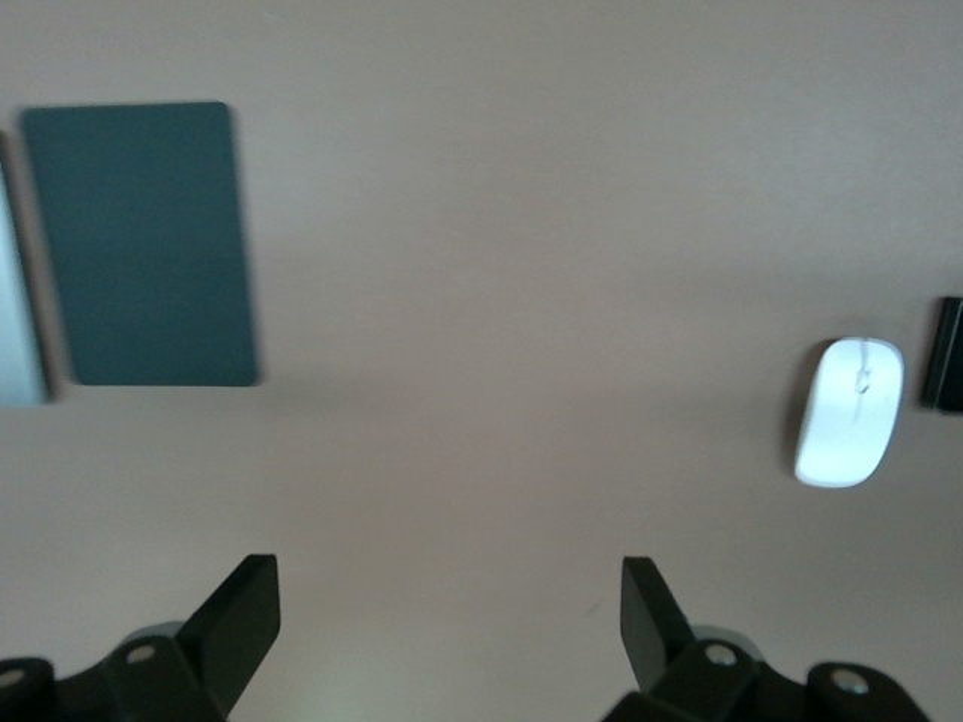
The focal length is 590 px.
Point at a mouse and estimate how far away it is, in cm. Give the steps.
Location: (849, 411)
Edge pixels: (832, 488), (869, 339)
Apparent size = sqrt((869 - 832)^2 + (488 - 339)^2) = 154 px
Physical size: about 11.3 cm
Distance from the camera = focal length * physical size / apparent size = 590 * 11.3 / 154 = 43.3 cm
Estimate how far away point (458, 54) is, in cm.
38.8
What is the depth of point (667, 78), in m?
0.383
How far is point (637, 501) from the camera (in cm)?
46.1
